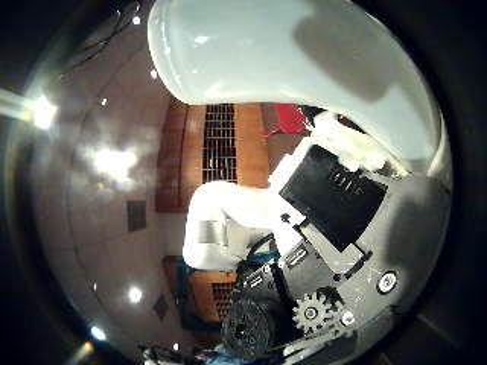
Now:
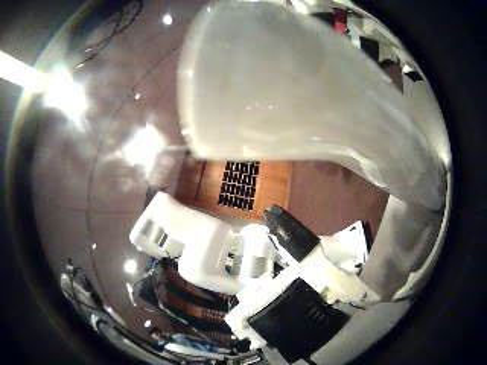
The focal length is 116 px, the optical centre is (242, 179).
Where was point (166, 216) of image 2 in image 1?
[251, 201]
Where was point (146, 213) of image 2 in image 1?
[201, 214]
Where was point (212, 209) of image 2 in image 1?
hidden
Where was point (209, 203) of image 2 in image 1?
hidden
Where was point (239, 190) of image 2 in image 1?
hidden
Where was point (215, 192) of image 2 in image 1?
hidden
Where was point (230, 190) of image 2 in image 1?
hidden
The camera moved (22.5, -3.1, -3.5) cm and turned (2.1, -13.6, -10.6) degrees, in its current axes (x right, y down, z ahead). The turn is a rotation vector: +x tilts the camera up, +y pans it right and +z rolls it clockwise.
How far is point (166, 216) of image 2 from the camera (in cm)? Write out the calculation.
In image 1: (251, 201)
Lens distortion: too large to triangulate
Depth ≈ 22.5 cm
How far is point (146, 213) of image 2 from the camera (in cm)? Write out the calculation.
In image 1: (201, 214)
Lens distortion: too large to triangulate
Depth ≈ 25.4 cm
